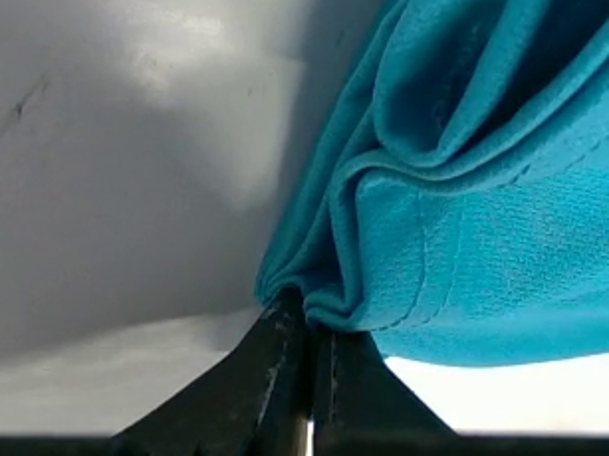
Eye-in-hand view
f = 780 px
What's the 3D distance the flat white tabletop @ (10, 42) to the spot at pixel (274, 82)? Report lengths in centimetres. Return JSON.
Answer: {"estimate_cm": 4.2}
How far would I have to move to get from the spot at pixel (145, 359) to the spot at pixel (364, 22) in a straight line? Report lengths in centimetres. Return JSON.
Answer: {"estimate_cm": 7.4}
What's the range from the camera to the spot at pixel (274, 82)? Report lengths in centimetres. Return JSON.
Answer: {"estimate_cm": 12.6}
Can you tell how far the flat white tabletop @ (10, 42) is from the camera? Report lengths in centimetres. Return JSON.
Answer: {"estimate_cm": 9.9}
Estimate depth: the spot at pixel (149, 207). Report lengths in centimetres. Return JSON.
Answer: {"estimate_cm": 12.7}
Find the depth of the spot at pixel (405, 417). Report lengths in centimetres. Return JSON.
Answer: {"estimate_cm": 8.6}
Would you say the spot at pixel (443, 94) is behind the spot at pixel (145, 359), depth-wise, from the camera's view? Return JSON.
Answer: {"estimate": false}
